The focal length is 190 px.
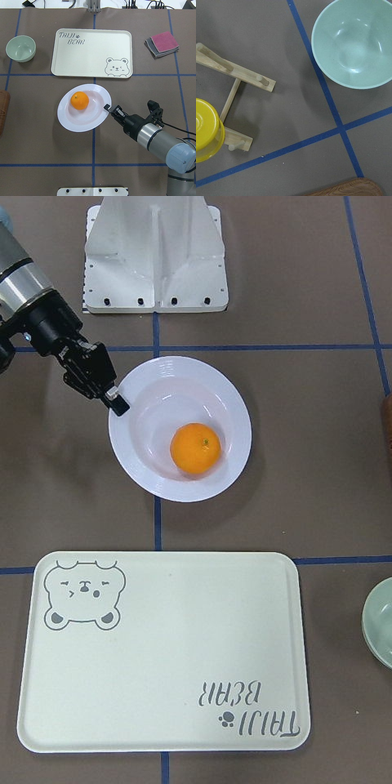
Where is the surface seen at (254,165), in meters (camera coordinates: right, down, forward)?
(-0.065, 0.111, 0.311)

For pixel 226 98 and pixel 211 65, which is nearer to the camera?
pixel 211 65

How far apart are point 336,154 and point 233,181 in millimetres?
175

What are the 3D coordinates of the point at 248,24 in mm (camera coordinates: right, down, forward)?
(-78, -126, 329)

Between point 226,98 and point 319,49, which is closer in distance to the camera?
point 319,49

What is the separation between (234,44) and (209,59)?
0.059m

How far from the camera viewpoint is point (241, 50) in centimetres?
32.7

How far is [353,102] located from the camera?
30.5cm

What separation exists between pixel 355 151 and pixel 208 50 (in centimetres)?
25.5

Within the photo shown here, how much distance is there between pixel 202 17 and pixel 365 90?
0.307 metres

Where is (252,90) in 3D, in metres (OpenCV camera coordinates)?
(-0.070, -0.013, 0.320)

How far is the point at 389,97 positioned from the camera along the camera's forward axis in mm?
301

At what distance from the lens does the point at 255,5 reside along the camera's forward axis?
331 mm

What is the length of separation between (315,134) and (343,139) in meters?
0.045

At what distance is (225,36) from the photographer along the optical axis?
0.331 metres

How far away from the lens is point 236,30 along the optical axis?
1.083 ft

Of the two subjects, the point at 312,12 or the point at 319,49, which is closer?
the point at 319,49

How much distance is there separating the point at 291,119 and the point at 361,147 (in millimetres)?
121

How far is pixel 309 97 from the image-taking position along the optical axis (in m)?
0.312

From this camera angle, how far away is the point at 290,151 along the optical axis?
1.011 ft

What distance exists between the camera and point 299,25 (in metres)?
0.322
